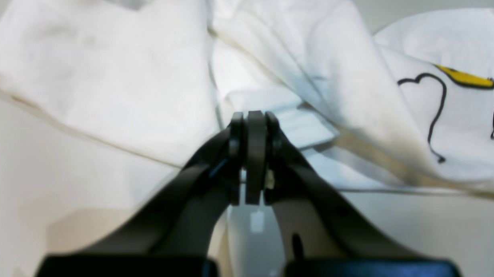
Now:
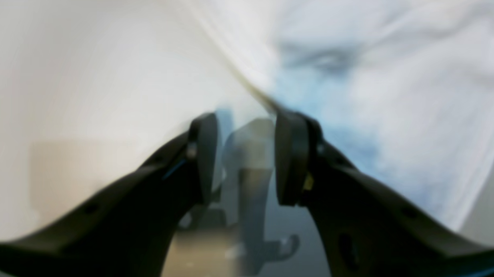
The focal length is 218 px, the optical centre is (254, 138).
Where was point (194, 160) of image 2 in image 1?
on the gripper
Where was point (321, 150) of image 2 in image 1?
on the gripper
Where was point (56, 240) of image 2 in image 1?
on the gripper
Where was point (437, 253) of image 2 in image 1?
on the gripper
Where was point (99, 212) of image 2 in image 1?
on the gripper
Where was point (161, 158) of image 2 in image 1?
on the gripper
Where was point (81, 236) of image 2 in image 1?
on the gripper
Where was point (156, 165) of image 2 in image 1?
on the gripper
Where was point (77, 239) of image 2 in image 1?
on the gripper
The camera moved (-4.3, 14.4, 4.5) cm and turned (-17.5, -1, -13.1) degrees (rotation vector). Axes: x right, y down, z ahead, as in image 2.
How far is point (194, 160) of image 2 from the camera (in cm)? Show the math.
Match in image 1: it moves with the camera, so can't triangulate
Depth by eye ≈ 8.5 cm
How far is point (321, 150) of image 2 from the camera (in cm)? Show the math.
Match in image 1: it moves with the camera, so can't triangulate
Depth by eye ≈ 8.4 cm
